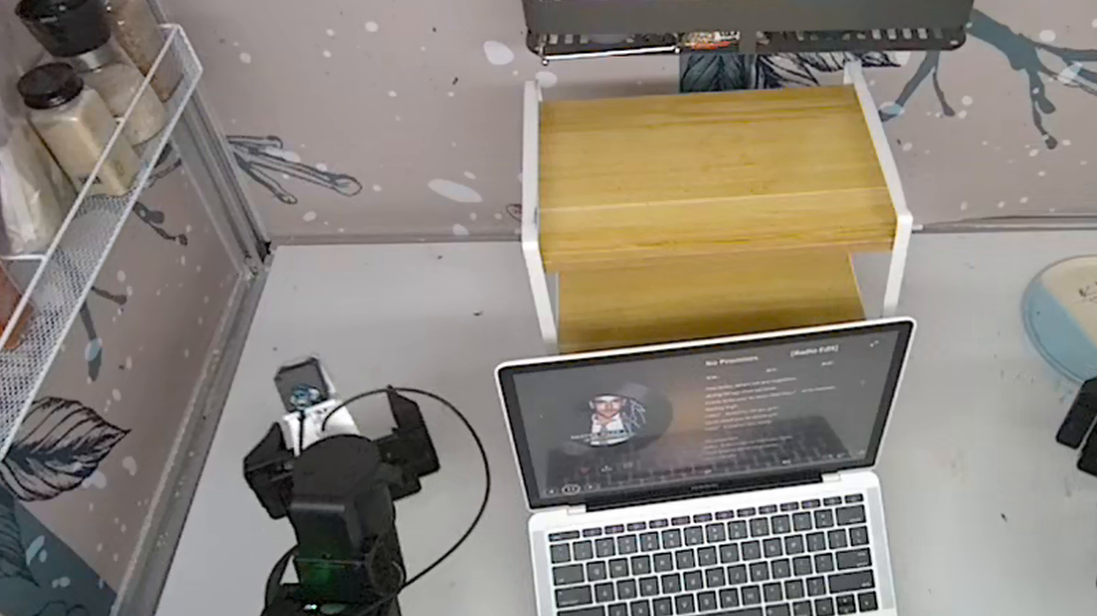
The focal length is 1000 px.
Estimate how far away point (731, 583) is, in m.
0.851
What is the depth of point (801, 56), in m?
1.136
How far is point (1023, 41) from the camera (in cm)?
111.4
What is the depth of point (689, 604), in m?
0.848
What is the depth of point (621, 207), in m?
0.804
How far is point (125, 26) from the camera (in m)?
0.861
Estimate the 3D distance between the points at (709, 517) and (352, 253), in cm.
63.2
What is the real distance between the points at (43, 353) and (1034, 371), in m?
0.940
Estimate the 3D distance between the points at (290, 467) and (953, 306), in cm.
77.5
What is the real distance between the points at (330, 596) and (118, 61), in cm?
49.7
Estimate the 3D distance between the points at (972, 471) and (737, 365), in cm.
40.8
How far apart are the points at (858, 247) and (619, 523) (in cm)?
30.7
